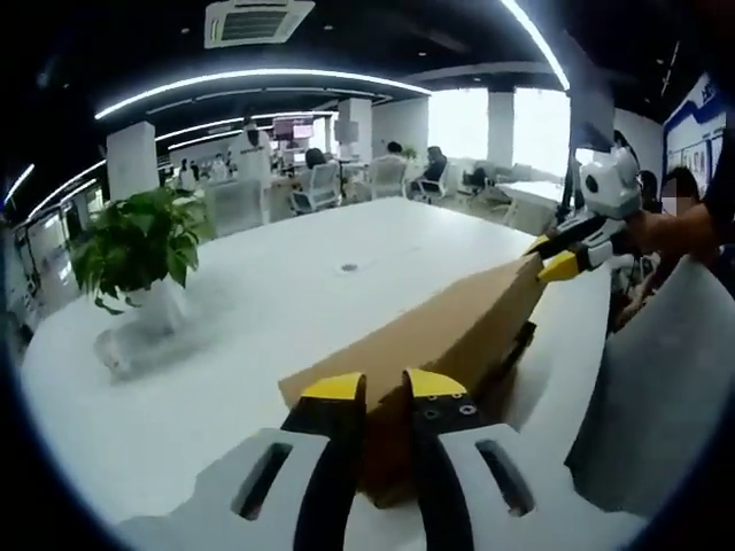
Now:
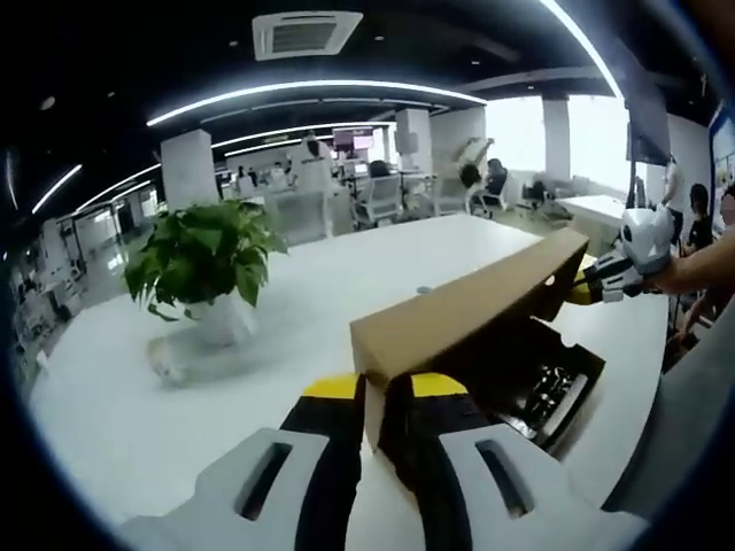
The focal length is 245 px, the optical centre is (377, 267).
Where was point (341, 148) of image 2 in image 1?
[282, 138]
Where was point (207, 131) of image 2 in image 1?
[151, 123]
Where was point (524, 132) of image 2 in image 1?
[467, 122]
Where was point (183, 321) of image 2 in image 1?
[127, 314]
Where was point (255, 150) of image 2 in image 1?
[198, 143]
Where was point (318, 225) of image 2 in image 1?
[256, 215]
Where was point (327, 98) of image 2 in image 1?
[271, 87]
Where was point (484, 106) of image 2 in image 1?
[428, 96]
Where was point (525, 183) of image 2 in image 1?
[465, 170]
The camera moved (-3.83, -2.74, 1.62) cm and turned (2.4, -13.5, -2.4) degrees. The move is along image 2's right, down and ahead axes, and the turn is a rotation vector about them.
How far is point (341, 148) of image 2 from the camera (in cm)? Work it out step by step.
In image 1: (282, 138)
Lens distortion: too large to triangulate
Estimated depth ≈ 317.1 cm
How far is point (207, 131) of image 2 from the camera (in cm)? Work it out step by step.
In image 1: (151, 123)
Lens distortion: too large to triangulate
Estimated depth ≈ 392.3 cm
